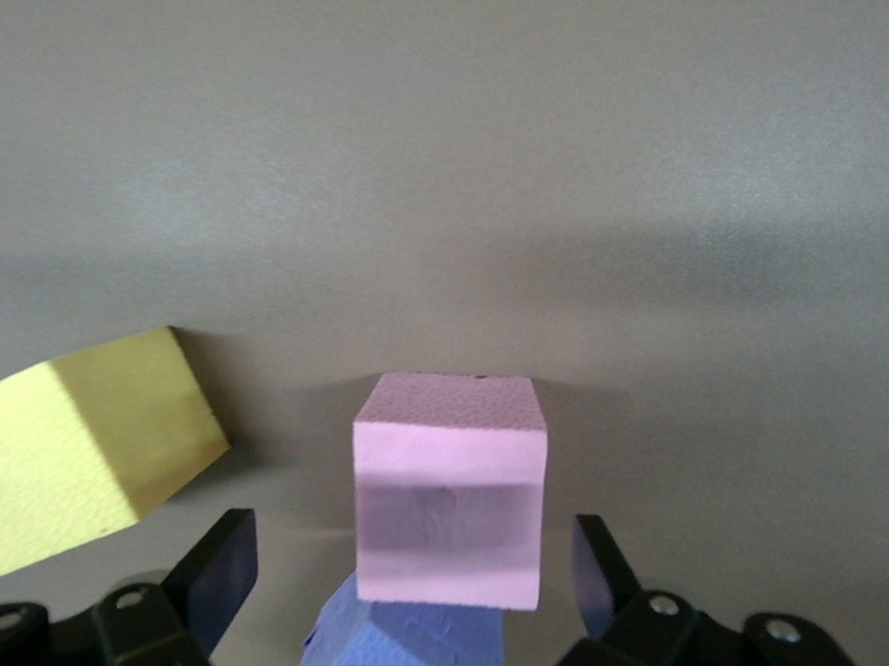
If grasping right here misses the yellow block at <109, 426>, was the gripper too far to the right or left in the camera view?
=> right
To shrink the gap between the yellow block at <109, 426> and the pink block at <449, 444>, which way in the picture should the yellow block at <109, 426> be slid, right or left?
=> right
